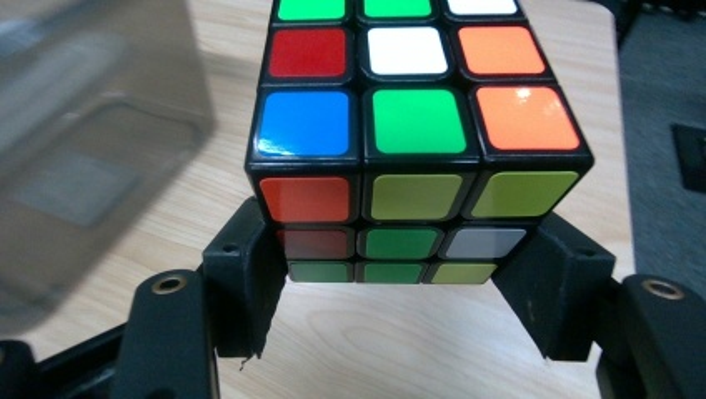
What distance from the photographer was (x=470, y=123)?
6.2 centimetres

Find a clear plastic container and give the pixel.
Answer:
(84, 125)

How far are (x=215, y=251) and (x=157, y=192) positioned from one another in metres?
0.216

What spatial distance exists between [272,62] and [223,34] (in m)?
0.377

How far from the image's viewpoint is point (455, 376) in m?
0.180

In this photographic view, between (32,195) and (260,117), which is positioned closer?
(260,117)

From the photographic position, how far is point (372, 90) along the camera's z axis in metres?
0.066

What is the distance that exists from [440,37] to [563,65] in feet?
1.144

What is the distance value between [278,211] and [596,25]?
1.568 ft

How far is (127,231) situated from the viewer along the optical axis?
23.3 cm

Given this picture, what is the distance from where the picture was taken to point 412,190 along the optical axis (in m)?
0.065

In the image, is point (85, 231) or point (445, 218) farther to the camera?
point (85, 231)

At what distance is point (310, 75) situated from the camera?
0.069 meters

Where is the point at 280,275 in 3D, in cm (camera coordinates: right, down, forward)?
(-1.8, 1.9, 9.1)

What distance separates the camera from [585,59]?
35.7 centimetres

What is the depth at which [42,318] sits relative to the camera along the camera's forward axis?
0.198 metres

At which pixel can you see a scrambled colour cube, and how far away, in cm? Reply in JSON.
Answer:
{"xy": [412, 132], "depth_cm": 6.2}

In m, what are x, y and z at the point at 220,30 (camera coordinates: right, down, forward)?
(-0.145, -0.185, 0.395)

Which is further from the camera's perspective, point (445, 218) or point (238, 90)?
point (238, 90)
